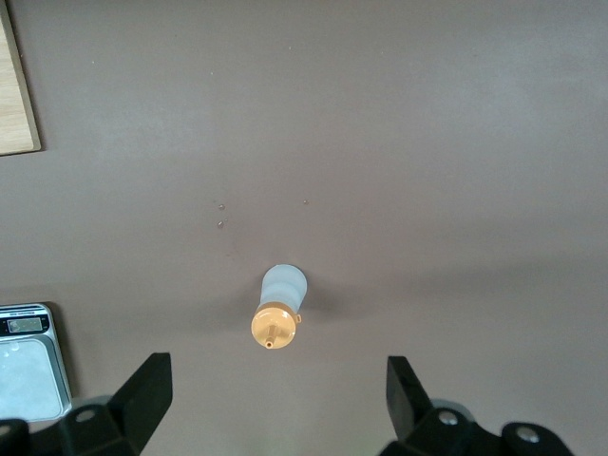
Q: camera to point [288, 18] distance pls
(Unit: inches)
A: 20.3 inches
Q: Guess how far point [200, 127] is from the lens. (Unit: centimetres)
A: 54.6 centimetres
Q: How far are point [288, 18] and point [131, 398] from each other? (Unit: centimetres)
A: 53.2 centimetres
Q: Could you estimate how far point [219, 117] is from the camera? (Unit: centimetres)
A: 54.3 centimetres
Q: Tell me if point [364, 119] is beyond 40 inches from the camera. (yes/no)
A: no
